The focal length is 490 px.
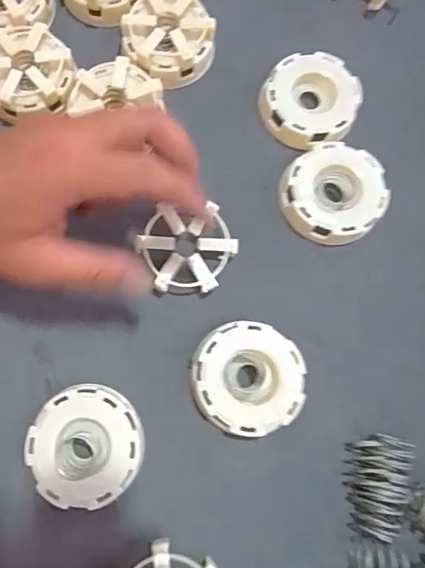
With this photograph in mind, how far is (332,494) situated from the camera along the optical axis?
0.310m

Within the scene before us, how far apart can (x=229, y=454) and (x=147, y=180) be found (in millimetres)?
177

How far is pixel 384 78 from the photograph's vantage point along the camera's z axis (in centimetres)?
36.4

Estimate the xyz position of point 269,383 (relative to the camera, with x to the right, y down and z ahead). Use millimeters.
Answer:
(32, 56, 298)

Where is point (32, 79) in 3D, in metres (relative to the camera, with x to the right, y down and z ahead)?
(-0.122, -0.139, 0.310)

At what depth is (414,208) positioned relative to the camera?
1.130 ft

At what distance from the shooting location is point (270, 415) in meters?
0.295

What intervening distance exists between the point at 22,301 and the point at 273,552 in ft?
0.690

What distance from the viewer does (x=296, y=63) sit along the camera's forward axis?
333mm

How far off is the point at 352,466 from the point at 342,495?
17 millimetres

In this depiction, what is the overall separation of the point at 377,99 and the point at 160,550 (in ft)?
1.065

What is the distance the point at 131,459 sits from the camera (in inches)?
11.20

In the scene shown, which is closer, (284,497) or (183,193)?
(183,193)

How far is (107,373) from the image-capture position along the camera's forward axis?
31.1 cm

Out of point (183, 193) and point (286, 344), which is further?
point (286, 344)

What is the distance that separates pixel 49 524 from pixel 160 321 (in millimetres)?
132

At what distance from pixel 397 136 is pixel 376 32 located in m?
0.086

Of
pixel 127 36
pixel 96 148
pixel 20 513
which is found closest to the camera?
pixel 96 148

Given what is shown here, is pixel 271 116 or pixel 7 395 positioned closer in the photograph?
pixel 7 395

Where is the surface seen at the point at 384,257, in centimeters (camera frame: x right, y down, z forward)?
(11.2, -2.0, 33.9)

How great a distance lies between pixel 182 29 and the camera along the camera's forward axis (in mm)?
324

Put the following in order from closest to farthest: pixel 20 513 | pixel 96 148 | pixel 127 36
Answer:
pixel 96 148 < pixel 20 513 < pixel 127 36

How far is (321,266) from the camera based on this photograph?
33.7 centimetres
